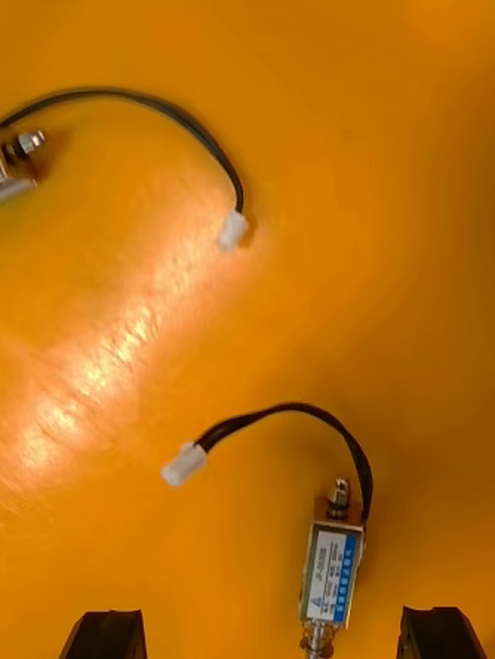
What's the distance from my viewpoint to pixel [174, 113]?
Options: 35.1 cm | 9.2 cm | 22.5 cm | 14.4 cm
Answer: 14.4 cm
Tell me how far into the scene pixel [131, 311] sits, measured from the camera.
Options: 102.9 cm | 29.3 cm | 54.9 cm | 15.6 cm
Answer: 15.6 cm
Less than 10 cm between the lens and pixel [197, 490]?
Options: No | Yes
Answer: No
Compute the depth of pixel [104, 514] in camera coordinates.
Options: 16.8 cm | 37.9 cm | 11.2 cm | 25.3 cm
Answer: 16.8 cm
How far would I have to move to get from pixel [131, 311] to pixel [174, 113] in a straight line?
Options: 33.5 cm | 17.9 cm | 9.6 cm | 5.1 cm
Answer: 5.1 cm
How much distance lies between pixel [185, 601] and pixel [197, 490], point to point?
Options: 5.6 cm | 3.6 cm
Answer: 3.6 cm
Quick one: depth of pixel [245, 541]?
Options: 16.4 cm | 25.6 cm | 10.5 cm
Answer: 16.4 cm
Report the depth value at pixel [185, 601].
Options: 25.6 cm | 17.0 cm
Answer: 17.0 cm
